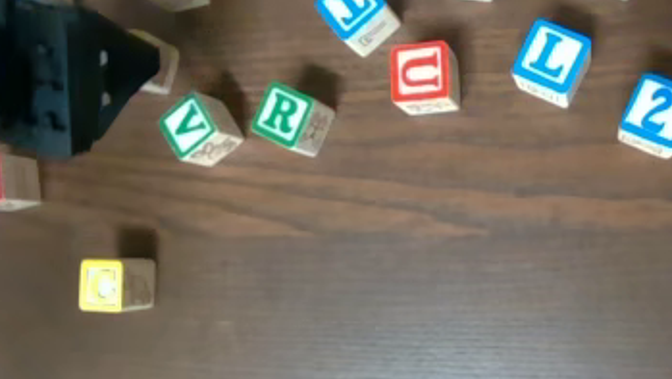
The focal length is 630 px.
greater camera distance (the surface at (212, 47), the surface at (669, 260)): The surface at (212, 47)
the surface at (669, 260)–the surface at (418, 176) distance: 14.0 cm
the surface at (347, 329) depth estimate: 35.7 cm
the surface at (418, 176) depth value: 34.9 cm
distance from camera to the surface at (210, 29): 41.1 cm
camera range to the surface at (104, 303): 38.6 cm
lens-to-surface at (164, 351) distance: 40.3 cm
